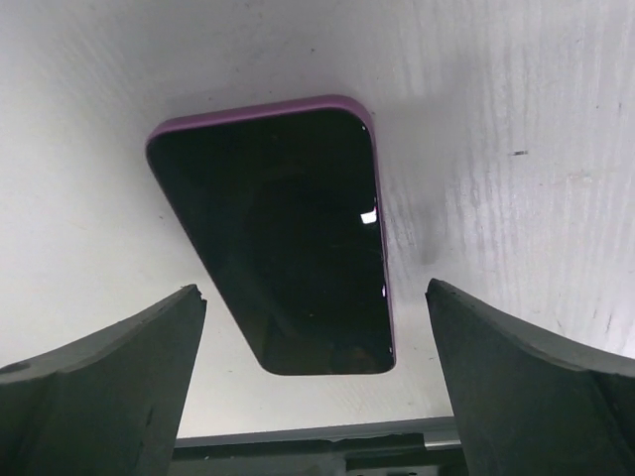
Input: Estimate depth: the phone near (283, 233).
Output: approx. 14.1 centimeters
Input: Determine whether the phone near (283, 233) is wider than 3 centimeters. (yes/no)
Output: yes
